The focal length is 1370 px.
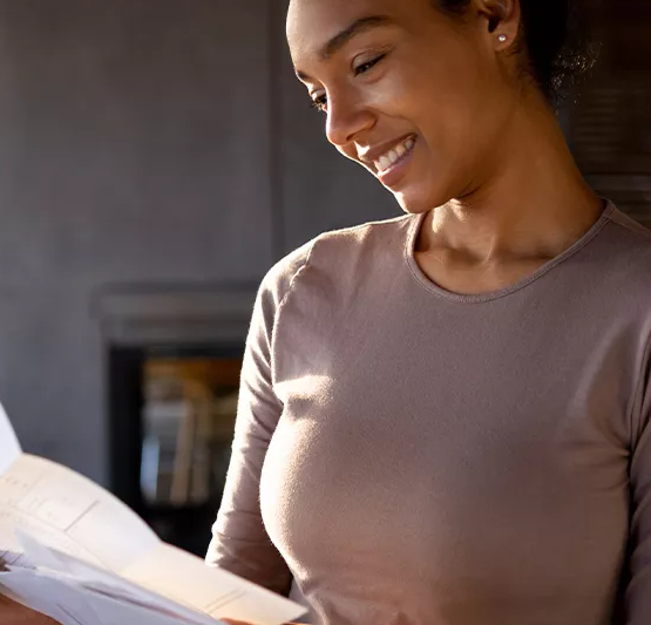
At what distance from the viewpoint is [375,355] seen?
3.78 feet

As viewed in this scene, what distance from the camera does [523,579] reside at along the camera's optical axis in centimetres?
103

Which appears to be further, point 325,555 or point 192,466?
point 192,466

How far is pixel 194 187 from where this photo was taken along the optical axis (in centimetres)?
436

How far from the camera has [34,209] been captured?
172 inches

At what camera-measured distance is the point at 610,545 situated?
1.04m

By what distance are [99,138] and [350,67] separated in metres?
3.36

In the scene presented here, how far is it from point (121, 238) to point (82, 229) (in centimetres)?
13

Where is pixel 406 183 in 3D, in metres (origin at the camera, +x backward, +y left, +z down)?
(-1.11, -0.07, -0.10)

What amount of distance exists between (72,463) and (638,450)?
3.47m

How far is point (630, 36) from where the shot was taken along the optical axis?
173 inches

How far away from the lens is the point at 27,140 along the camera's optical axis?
14.3 ft

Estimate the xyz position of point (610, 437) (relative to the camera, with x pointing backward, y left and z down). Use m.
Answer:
(-1.04, -0.22, 0.10)

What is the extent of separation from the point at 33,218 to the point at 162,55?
0.66m

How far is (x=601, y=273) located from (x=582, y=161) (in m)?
3.36

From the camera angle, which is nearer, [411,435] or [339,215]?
[411,435]

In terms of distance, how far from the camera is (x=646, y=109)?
14.4 feet

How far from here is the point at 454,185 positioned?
1132mm

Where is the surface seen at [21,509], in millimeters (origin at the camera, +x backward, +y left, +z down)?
(-1005, 223, 145)

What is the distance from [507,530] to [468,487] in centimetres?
4

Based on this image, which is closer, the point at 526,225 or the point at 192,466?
the point at 526,225
